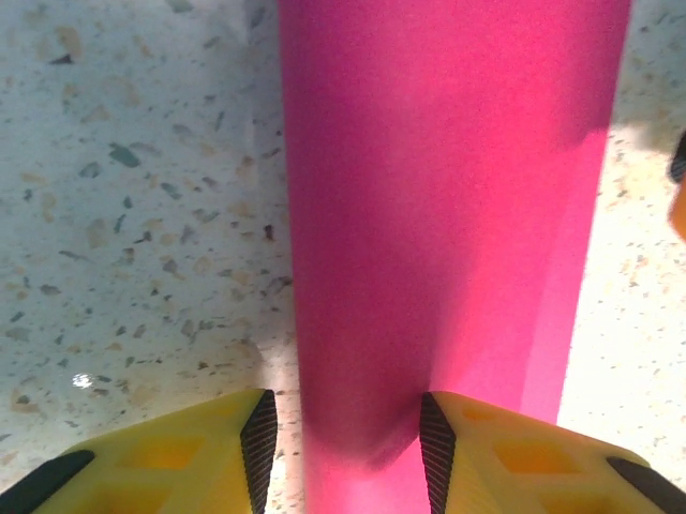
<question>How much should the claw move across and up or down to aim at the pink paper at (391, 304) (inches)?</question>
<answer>right: 0.4 in, then up: 0.9 in</answer>
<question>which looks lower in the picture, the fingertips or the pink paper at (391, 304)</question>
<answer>the fingertips</answer>
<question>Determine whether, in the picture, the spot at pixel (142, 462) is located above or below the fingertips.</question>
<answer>below</answer>
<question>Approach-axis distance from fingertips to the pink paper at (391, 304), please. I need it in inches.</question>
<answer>0.3 in</answer>
